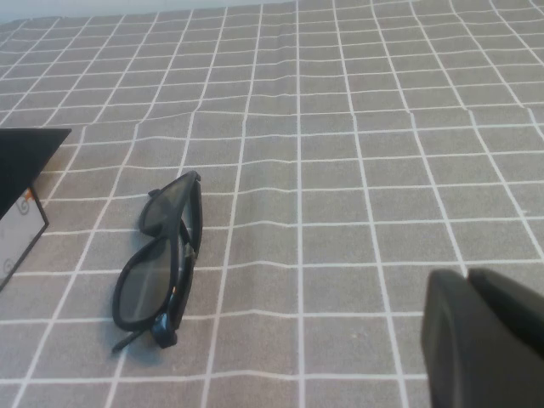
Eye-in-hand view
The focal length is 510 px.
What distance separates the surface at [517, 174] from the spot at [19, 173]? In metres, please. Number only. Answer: 0.363
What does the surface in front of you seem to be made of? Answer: It seems to be made of speckled grey ceramic or stone tiles with pale grout between them.
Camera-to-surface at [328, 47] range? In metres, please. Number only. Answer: 0.618
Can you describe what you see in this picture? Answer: A pair of black sunglasses lies on a grey tiled surface, with part of a black and white object at the left edge and a dark blurry shape at the lower right.
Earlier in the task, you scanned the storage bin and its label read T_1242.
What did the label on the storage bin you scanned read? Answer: T_1242
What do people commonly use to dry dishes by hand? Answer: A dish towel
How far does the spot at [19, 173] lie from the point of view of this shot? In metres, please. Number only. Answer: 0.360
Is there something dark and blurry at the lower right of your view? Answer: Yes, there is.
